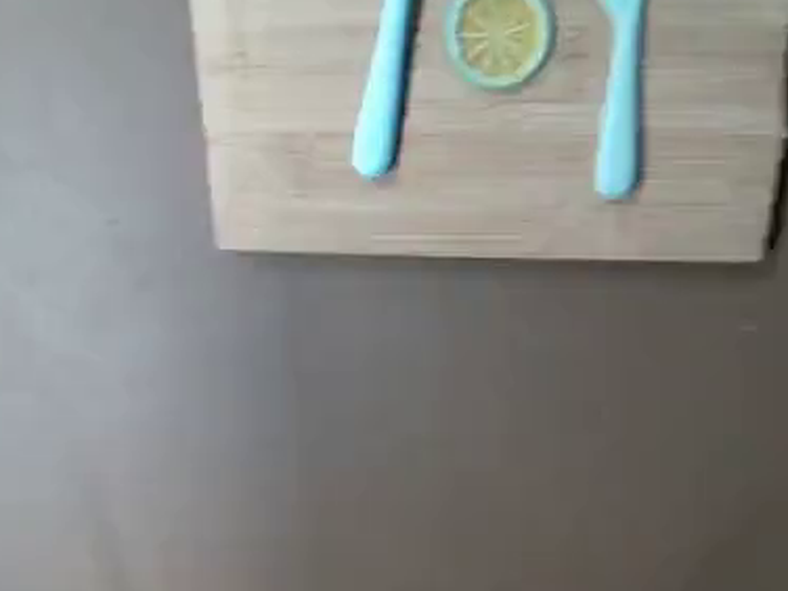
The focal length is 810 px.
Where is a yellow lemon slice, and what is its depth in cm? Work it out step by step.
Position in the image: (499, 28)
Opposite edges: (447, 31), (554, 31)
Apparent size = 554 − 447 = 107 px
True size ≈ 5.9 cm
Depth = focal length × true size / apparent size = 810 × 5.9 / 107 = 44.7 cm
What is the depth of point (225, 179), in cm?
49.7
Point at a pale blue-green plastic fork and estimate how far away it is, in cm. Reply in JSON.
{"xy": [390, 13], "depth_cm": 44.4}
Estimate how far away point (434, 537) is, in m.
0.59
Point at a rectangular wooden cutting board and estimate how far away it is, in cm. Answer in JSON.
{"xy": [296, 181], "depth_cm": 49.0}
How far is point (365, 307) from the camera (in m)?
0.53
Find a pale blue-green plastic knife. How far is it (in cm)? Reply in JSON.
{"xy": [623, 19], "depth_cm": 43.7}
